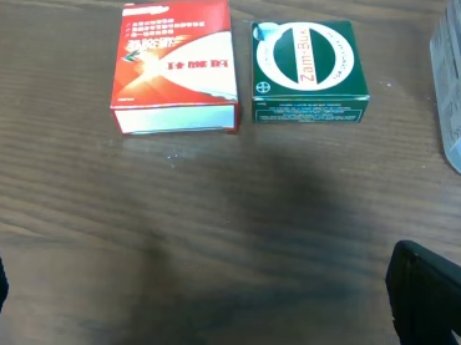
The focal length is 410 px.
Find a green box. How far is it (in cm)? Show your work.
Pixel: (309, 81)
Edge pixels: (254, 72), (362, 71)
Span in the image = √((362 − 254)² + (72 − 71)²) = 108 px
Physical span ≈ 6.0 cm
Depth = focal length × physical span ÷ span in the image = 410 × 6.0 ÷ 108 = 22.8 cm
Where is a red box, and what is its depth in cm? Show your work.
Pixel: (176, 95)
Edge pixels: (114, 72), (234, 63)
Span in the image = √((234 − 114)² + (72 − 63)²) = 120 px
Physical span ≈ 7.0 cm
Depth = focal length × physical span ÷ span in the image = 410 × 7.0 ÷ 120 = 23.9 cm
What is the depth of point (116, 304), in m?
0.192
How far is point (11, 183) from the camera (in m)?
0.237
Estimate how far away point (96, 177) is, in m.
0.234
